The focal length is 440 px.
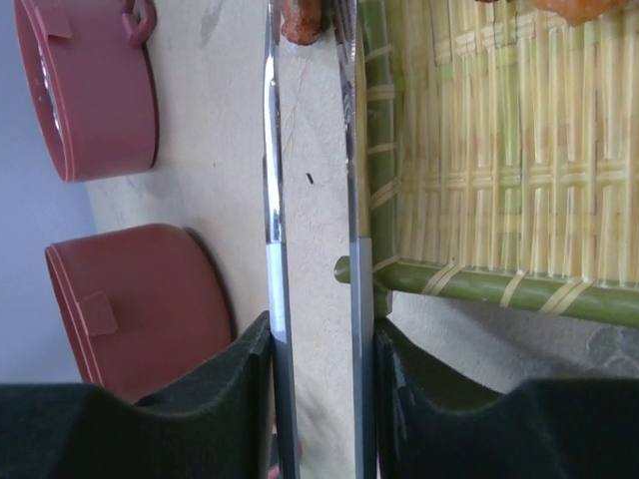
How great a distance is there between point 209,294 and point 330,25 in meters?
0.20

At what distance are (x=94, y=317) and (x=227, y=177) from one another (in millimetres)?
113

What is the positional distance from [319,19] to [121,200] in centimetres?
44.3

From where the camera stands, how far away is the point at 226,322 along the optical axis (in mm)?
312

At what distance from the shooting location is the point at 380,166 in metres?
0.14

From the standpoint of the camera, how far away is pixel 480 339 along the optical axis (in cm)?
14.3

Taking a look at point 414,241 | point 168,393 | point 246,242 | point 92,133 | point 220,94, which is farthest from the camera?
point 92,133

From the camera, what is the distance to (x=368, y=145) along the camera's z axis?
134 millimetres

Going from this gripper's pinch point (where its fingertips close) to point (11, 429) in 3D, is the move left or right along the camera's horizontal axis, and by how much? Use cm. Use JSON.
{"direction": "left", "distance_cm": 2.4}

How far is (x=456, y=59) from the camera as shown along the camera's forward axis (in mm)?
121

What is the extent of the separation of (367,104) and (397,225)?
3.9cm

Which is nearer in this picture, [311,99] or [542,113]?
[542,113]

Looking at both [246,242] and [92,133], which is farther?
[92,133]

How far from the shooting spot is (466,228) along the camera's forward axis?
0.12m

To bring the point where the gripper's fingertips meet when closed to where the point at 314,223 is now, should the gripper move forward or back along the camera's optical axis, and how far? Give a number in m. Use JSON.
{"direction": "forward", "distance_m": 0.059}

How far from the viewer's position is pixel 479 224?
121 millimetres

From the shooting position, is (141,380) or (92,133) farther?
(92,133)

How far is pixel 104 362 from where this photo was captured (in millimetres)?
257

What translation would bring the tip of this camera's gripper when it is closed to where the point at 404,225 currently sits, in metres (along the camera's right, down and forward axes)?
(0.026, -0.033, -0.011)

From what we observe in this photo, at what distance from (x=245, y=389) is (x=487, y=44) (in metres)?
0.10

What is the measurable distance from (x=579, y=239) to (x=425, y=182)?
0.05 m

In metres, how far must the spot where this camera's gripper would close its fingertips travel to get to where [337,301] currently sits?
0.06

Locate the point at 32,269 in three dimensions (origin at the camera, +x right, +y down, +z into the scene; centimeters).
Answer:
(-46.6, 5.0, 70.8)

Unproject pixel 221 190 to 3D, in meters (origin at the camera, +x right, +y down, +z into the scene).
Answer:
(-0.064, -0.032, 0.285)

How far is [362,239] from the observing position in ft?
0.40

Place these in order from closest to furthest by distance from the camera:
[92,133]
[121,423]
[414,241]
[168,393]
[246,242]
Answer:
1. [121,423]
2. [168,393]
3. [414,241]
4. [246,242]
5. [92,133]

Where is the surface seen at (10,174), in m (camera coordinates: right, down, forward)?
(-0.468, -0.099, 0.662)
